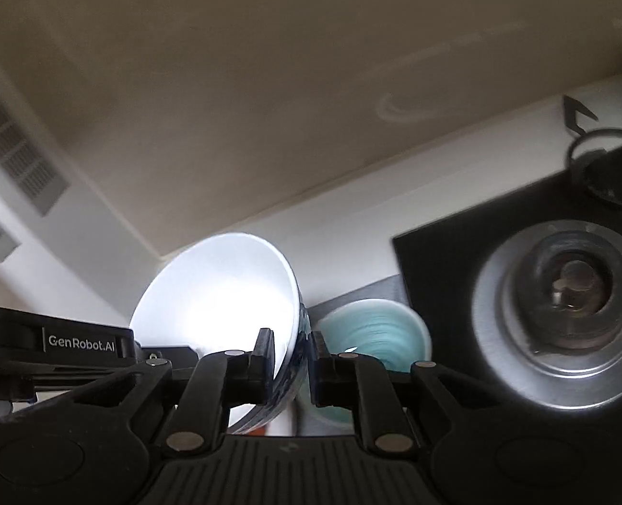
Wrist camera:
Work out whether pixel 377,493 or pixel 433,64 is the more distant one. Pixel 433,64.
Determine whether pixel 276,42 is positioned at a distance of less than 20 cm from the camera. No.
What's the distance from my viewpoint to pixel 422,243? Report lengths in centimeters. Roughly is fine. Around 41 cm.
